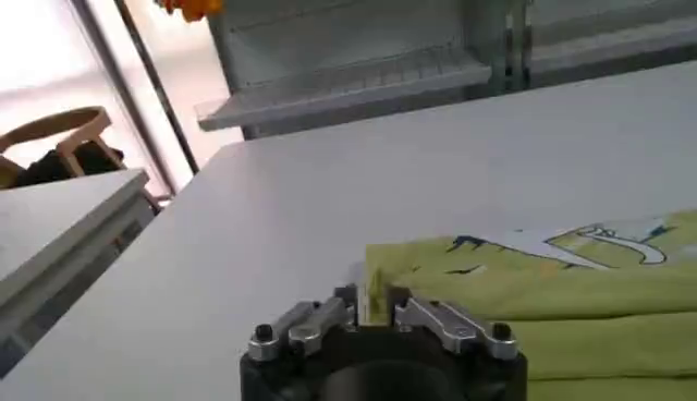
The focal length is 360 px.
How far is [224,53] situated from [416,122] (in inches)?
43.04

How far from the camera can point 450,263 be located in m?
0.274

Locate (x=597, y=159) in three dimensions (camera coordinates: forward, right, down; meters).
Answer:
(0.371, 0.258, -0.047)

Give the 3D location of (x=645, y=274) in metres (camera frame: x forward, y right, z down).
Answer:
(0.224, 0.186, 0.043)

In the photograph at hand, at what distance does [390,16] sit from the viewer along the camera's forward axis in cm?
127.8

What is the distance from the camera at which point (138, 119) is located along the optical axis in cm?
184.4

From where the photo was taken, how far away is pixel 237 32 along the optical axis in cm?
133.9

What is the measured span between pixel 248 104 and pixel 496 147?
963mm

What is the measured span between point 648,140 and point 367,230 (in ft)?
1.051

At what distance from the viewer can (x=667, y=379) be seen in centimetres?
18.0

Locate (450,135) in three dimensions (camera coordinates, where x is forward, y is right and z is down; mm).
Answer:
(498, 140, -96)

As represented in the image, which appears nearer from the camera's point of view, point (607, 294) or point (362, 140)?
point (607, 294)

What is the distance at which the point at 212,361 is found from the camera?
0.254 meters

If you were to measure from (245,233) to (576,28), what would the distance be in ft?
4.215

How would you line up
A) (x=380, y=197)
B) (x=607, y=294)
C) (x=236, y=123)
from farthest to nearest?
(x=236, y=123) > (x=380, y=197) > (x=607, y=294)

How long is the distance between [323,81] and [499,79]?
1.890ft

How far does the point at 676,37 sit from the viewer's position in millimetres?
920

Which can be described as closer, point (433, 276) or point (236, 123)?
point (433, 276)

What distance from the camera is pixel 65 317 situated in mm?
330

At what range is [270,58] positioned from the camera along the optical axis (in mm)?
1378

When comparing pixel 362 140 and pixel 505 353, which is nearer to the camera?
pixel 505 353

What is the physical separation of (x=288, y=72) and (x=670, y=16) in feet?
4.024

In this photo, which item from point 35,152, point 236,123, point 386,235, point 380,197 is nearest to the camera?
point 386,235
